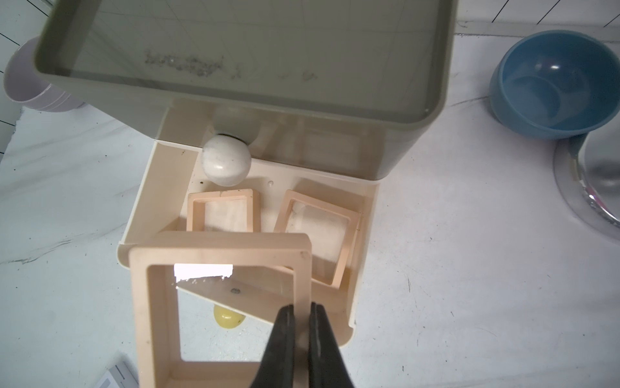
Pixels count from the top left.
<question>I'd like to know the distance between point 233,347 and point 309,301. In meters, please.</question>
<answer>0.250</answer>
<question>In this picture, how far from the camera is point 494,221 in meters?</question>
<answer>0.261</answer>
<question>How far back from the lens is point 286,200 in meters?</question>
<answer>0.228</answer>
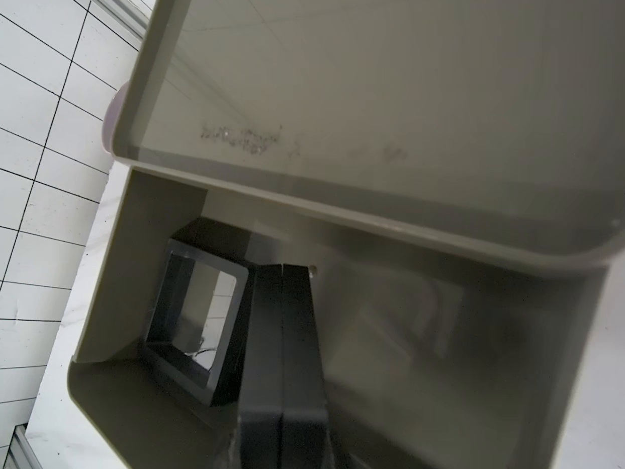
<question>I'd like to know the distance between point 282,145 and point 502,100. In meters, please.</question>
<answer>0.064</answer>
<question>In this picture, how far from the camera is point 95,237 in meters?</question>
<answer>0.567</answer>
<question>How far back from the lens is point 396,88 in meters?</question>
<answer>0.102</answer>
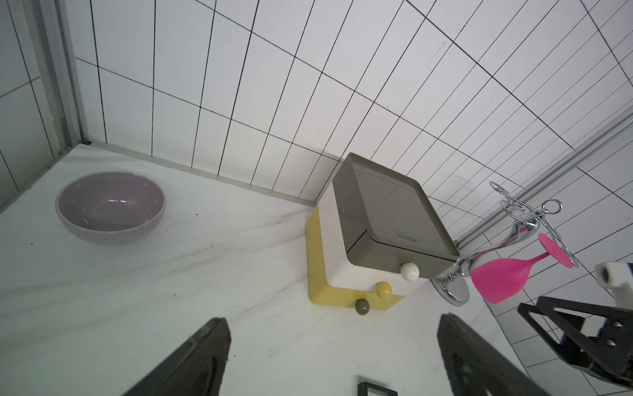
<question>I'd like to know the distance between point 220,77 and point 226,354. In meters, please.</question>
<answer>0.448</answer>
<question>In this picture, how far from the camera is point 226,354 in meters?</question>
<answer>0.097</answer>
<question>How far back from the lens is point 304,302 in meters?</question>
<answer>0.425</answer>
